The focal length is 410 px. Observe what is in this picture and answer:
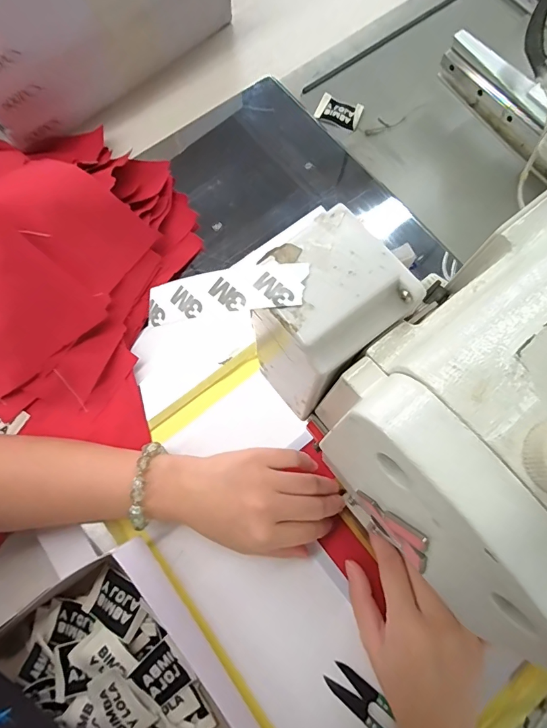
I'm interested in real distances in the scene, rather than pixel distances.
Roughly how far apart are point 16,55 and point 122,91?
0.415ft

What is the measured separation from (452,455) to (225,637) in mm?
308

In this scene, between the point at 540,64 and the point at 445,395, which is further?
the point at 540,64

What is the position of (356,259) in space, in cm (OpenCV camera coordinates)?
(2.8, -3.5, 13.8)

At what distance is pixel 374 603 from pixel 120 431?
0.253 meters

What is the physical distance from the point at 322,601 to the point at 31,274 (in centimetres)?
35.9

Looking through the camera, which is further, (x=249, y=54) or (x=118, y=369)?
(x=249, y=54)

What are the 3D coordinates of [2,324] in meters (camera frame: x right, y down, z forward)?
(-0.225, -0.033, 0.344)

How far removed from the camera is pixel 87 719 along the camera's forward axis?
293 millimetres

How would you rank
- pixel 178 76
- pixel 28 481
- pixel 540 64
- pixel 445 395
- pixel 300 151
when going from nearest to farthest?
pixel 445 395
pixel 28 481
pixel 540 64
pixel 300 151
pixel 178 76

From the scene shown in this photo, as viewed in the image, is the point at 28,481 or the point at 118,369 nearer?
the point at 28,481

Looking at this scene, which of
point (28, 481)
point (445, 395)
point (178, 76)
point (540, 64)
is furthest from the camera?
point (178, 76)

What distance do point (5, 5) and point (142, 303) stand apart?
0.271 m

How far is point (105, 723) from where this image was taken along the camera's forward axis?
290 millimetres

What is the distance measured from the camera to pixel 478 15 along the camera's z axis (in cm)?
51.2

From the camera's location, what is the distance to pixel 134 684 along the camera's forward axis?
292mm

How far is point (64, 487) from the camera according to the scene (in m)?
0.307

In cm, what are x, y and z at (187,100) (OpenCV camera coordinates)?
(-10.3, -31.7, 49.7)

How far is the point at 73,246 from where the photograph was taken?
14.20 inches

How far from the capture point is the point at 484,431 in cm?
11.2

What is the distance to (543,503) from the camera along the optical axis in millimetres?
106

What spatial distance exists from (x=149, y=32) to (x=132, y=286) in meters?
0.310

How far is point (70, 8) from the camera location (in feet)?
1.273
